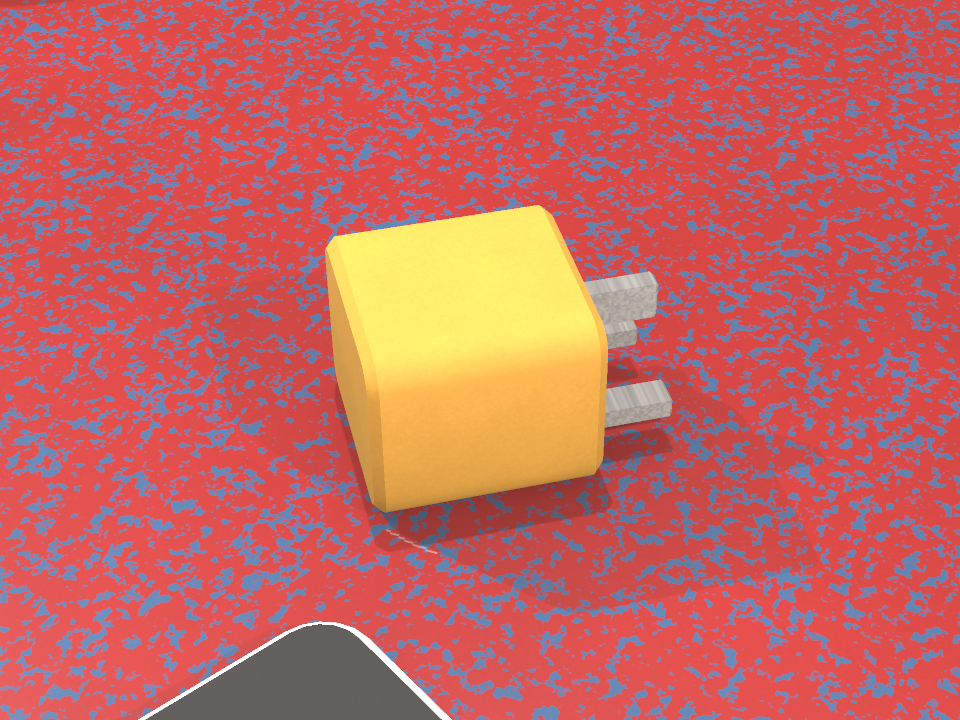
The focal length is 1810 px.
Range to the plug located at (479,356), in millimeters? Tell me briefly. Its depth is about 318 mm.
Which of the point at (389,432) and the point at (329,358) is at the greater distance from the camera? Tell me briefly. The point at (329,358).
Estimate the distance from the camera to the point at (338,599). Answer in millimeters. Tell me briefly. 324 mm, roughly.
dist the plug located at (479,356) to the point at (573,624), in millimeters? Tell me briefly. ~50 mm
